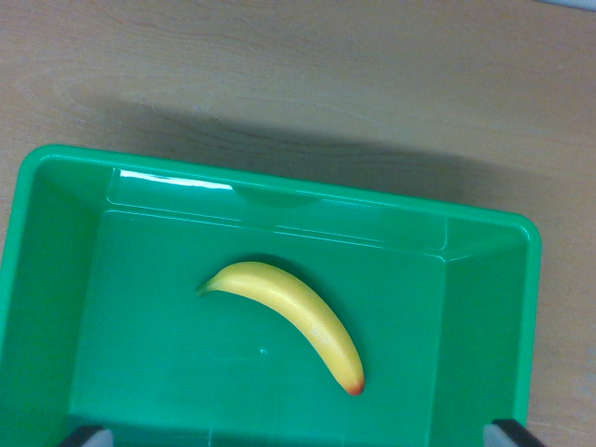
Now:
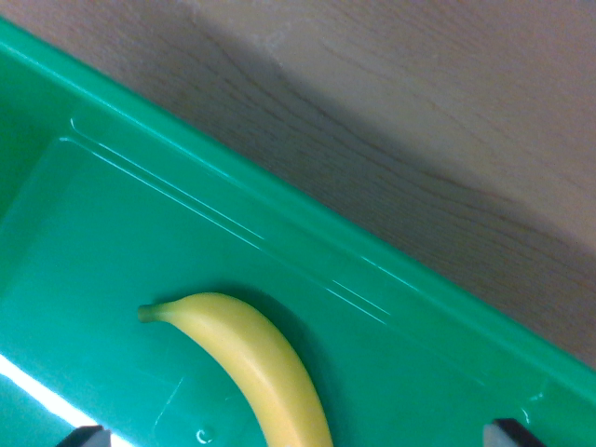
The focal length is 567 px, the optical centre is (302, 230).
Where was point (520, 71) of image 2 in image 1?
[355, 66]
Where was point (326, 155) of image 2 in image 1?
[265, 159]
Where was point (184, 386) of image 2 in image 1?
[239, 326]
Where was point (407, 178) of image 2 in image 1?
[318, 153]
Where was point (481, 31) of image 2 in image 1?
[324, 52]
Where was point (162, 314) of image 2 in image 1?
[210, 286]
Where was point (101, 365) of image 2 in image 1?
[185, 335]
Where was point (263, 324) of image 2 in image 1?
[270, 267]
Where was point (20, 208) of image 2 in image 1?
[97, 263]
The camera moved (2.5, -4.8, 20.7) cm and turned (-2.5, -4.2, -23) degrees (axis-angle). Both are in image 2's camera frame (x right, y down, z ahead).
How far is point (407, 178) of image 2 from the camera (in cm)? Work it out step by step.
Same point in image 1: (318, 153)
Lens distortion: small
With the camera's turn undone = (318, 153) rotated by (2.5, 4.2, 23) degrees = (393, 149)
Disparity in y = 149 - 178 = -29 px
Pixels from centre = 149 - 230 = -81 px
Depth = (focal length × move down - pixels from centre × move ahead) / disparity = (567 × (-4.8) - (-81) × 20.7) / (-29) = (-2721.6 - (-1676.7)) / (-29) = -1044.9 / (-29) = 36.0 cm
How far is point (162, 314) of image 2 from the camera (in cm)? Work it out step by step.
Same point in image 1: (210, 286)
Lens distortion: small
With the camera's turn undone = (210, 286) rotated by (2.5, 4.2, 23) degrees = (242, 230)
Disparity in y = 230 - 314 = -84 px
Pixels from centre = 230 - 230 = 0 px
Depth = (focal length × move down - pixels from centre × move ahead) / disparity = (567 × (-4.8) - 0 × 20.7) / (-84) = (-2721.6 - 0) / (-84) = -2721.6 / (-84) = 32.4 cm
